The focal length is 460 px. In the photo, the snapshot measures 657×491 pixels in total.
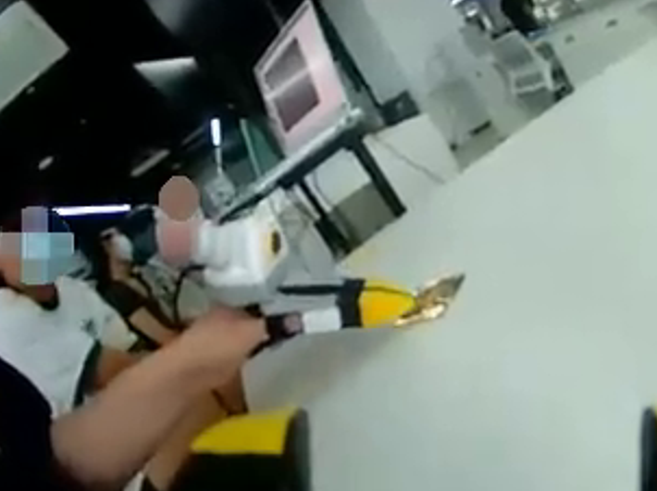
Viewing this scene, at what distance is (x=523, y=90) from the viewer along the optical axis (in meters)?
3.24

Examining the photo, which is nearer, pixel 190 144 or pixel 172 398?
pixel 172 398

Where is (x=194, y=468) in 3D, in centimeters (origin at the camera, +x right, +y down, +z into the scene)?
(-3.4, 5.0, 9.3)

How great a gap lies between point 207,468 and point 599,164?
490 mm

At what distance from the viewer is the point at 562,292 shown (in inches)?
11.45

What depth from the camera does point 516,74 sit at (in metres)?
3.23

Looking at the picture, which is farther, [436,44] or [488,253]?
[436,44]

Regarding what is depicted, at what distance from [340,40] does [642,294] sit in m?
5.54

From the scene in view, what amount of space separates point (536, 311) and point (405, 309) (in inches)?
5.08

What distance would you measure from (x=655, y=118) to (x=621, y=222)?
241mm

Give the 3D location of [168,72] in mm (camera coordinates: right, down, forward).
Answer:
(-631, -607, 1550)

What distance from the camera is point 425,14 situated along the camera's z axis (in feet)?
14.49

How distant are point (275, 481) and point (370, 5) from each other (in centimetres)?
502.4

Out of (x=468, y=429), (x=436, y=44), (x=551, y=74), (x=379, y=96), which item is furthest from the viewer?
(x=379, y=96)

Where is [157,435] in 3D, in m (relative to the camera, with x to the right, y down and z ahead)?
(-0.172, 0.175, 0.386)

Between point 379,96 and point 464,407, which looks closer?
point 464,407

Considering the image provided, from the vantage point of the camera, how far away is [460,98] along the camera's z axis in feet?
14.72

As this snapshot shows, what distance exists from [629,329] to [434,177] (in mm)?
2073

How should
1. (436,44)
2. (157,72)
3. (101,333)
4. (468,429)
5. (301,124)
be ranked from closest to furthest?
(468,429)
(101,333)
(301,124)
(157,72)
(436,44)

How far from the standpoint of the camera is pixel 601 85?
722mm

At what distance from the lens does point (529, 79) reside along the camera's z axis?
10.303 ft

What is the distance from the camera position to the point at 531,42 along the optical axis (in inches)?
118.66

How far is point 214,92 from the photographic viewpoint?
166.6 cm
